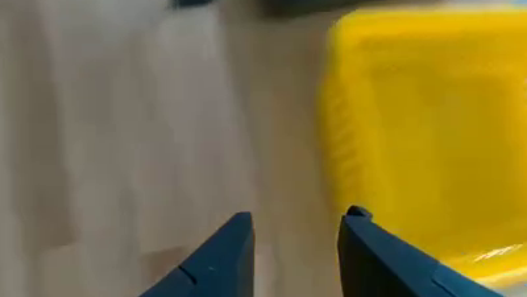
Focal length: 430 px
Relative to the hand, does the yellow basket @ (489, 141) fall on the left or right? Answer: Right.
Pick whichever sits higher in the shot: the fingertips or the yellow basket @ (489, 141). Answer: The yellow basket @ (489, 141).
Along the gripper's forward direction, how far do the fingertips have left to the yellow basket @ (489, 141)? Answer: 0.285 m.
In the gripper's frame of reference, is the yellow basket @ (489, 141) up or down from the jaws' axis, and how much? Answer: Down: 0.072 m.
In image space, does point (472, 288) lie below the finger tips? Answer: Yes.
